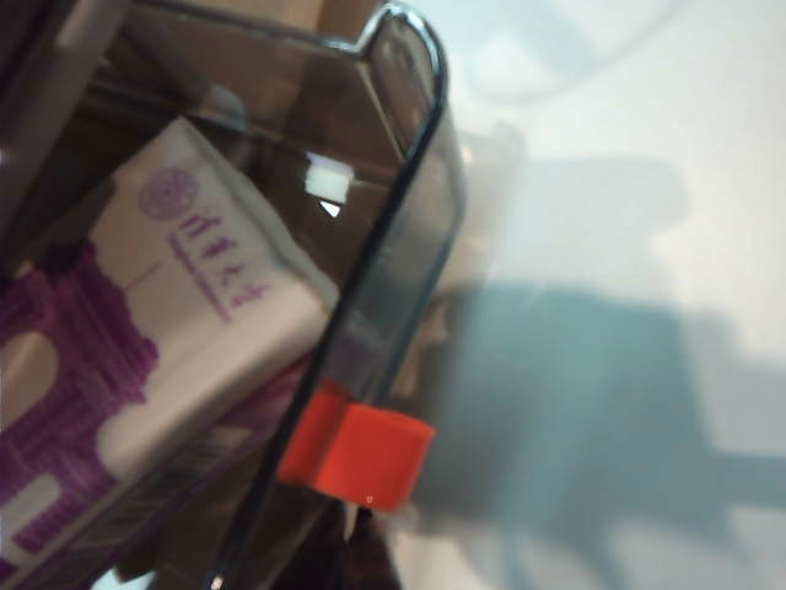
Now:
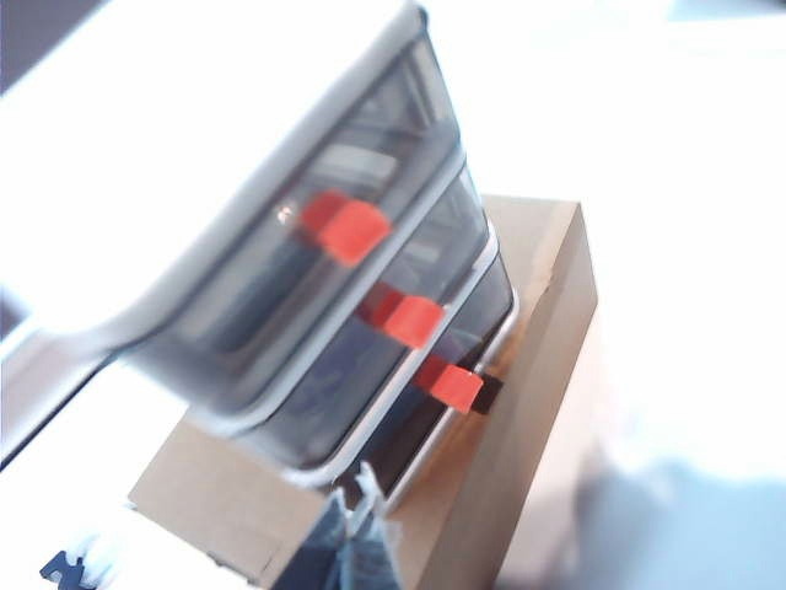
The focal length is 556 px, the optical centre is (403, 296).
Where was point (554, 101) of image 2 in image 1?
out of view
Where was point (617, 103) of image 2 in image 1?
out of view
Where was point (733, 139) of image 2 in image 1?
out of view
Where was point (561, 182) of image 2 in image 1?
out of view
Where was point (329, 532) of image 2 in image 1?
on the gripper
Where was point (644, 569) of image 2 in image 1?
[511, 487]
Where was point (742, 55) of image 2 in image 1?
out of view
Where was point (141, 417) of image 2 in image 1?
out of view
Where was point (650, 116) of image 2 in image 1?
out of view
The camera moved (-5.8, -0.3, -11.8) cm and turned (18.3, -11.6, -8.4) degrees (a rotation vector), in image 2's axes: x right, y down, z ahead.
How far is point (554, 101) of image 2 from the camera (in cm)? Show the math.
In image 1: out of view, so can't triangulate
Estimated depth ≈ 48.7 cm
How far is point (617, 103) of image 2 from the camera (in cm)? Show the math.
In image 1: out of view, so can't triangulate
Estimated depth ≈ 45.6 cm
